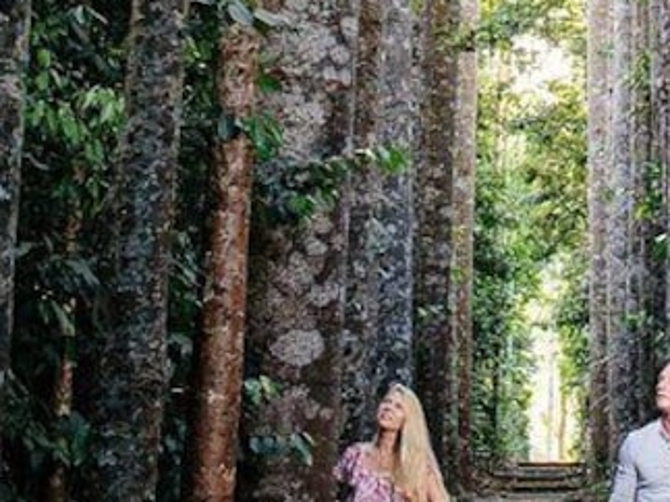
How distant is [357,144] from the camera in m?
12.3

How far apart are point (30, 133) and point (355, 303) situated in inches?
237

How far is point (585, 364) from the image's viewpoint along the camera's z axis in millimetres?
33643

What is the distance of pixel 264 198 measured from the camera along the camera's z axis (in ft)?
29.4

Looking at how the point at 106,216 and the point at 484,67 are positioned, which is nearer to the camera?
the point at 106,216

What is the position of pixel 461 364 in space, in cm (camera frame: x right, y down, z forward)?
(211, 189, 2546)

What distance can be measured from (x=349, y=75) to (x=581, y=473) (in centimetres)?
1889

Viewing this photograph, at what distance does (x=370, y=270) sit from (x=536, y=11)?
1304cm

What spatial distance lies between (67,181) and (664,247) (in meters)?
10.7

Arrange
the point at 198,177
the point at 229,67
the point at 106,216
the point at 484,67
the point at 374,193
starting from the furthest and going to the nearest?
the point at 484,67 > the point at 374,193 > the point at 198,177 > the point at 229,67 > the point at 106,216

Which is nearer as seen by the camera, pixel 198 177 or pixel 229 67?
pixel 229 67

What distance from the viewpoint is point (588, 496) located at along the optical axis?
21505mm

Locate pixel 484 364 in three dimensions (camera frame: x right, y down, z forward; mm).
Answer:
(3035, 2305, 31032)

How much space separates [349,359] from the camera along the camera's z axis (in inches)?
505

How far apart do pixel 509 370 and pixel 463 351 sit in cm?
1351

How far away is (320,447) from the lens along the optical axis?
966cm

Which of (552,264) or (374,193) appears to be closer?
(374,193)

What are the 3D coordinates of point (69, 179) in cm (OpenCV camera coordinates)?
(-112, -30, 674)

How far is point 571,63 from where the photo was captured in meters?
39.1

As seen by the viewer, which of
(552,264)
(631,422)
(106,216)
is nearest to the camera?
(106,216)

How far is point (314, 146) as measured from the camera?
32.8 feet

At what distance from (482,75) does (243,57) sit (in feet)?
106

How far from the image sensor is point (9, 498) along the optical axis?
20.7ft
